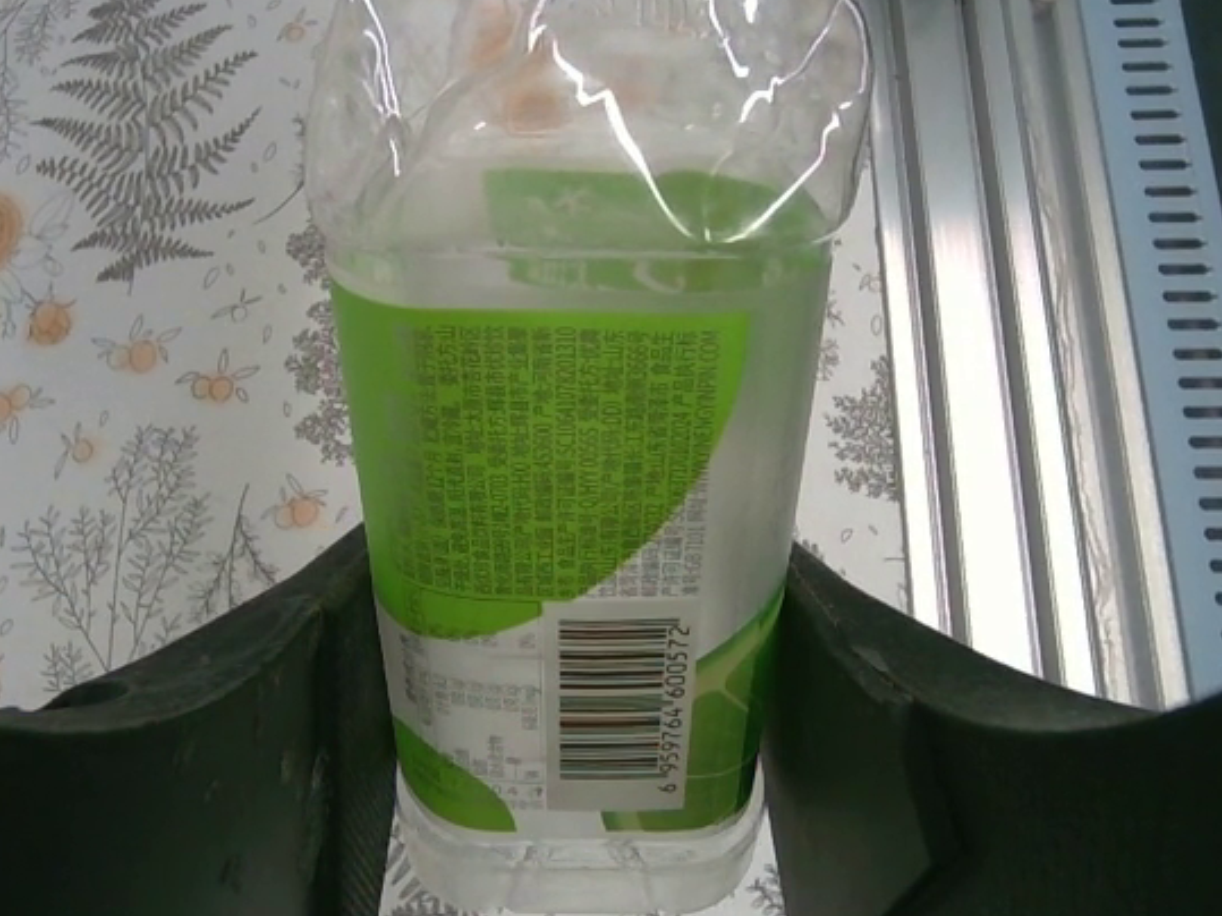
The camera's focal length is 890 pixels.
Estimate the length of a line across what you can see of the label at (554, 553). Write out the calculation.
Physical size ≈ 3.9 cm
Edges: (374, 572), (703, 538)
Size in pixels = sqrt((703 - 374)^2 + (572 - 538)^2) = 331 px
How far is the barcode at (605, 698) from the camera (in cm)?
10.6
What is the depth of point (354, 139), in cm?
8.4
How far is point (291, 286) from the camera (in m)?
0.355
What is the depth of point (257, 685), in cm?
7.9
